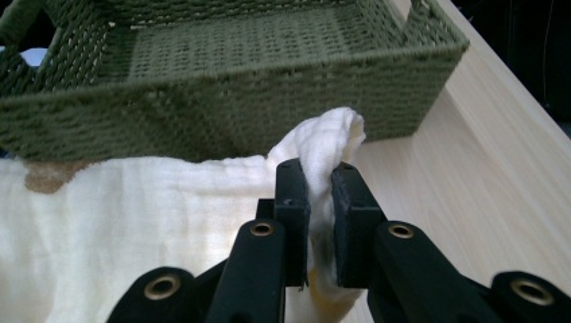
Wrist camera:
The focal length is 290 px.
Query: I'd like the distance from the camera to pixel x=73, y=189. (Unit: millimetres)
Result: 255
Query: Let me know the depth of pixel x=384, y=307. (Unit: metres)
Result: 0.065
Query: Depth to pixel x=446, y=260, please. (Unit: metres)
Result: 0.059
